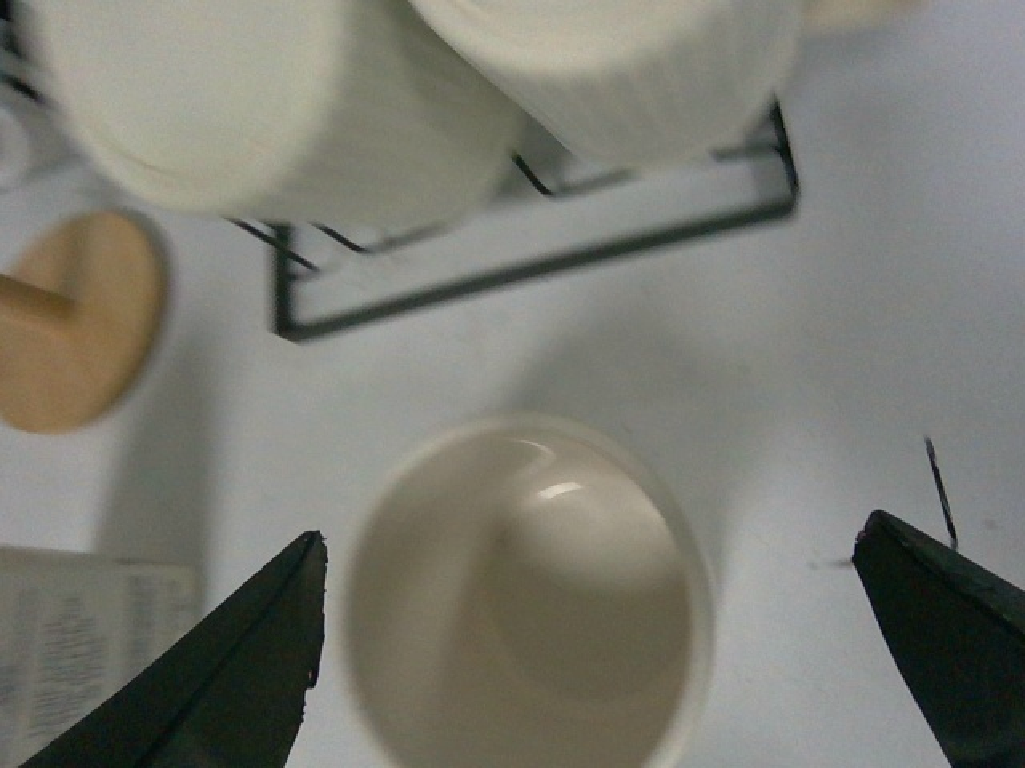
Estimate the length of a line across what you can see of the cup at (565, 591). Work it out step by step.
Real size: about 8.7 cm
Opposite edges: (345, 591), (707, 591)
Size in pixels = 707 - 345 = 362 px
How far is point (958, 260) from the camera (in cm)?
21.0
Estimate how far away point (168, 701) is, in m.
0.07
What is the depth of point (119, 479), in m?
0.32
